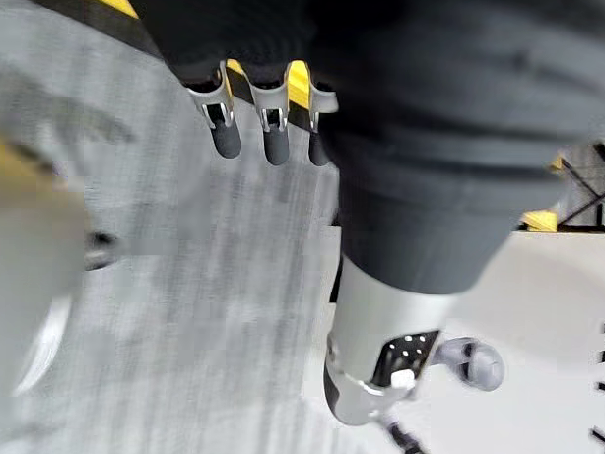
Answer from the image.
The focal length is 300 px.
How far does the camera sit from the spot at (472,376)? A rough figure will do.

About 407 mm.

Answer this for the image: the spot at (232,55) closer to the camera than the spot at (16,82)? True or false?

True

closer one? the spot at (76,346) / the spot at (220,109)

The spot at (220,109).

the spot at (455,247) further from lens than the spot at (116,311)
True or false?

False

